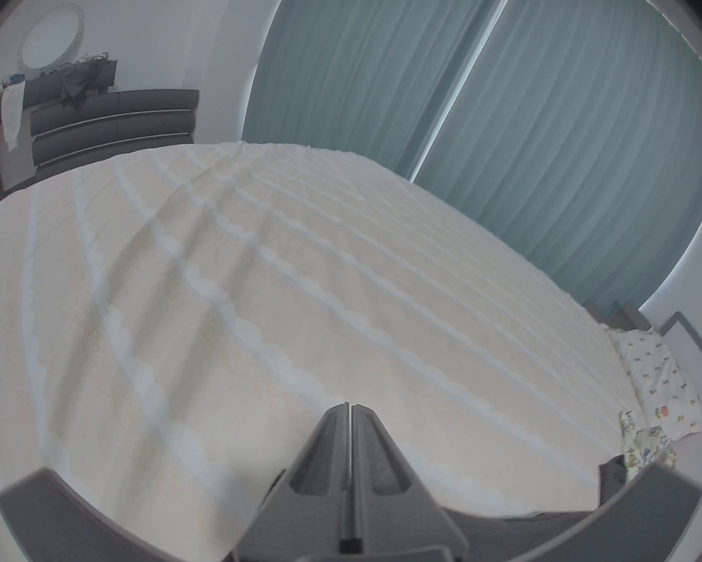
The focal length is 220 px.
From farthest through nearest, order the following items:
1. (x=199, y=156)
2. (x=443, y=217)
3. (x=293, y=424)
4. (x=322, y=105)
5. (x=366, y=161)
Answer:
(x=322, y=105)
(x=366, y=161)
(x=443, y=217)
(x=199, y=156)
(x=293, y=424)

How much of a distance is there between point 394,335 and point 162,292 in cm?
20.0

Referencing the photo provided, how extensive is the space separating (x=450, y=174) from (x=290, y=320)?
4.399 ft

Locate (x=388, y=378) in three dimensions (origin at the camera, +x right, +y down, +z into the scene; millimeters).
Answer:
(30, 76, 162)

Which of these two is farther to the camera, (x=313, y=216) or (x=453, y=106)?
(x=453, y=106)

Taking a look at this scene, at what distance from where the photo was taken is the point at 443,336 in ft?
0.734

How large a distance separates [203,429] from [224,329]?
2.69 inches

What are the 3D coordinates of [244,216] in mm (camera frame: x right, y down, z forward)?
(-132, -82, 256)

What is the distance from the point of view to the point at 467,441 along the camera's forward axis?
5.41 inches

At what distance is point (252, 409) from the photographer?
0.360 ft

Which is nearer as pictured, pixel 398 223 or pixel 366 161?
pixel 398 223

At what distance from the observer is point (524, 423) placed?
16.7cm

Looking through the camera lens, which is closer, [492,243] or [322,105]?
[492,243]

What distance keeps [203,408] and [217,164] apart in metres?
0.430

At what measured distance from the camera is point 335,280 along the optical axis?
22.8cm

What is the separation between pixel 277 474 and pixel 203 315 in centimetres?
11.5

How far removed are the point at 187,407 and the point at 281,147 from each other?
70.5 cm

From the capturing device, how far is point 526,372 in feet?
0.763

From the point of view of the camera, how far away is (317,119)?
1.380 metres

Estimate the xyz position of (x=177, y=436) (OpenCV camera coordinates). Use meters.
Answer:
(-0.092, 0.080, 0.080)

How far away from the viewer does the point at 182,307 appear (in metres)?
0.137

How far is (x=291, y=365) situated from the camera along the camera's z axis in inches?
5.58

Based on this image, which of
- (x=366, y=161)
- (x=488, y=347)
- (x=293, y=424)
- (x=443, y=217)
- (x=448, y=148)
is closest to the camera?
(x=293, y=424)
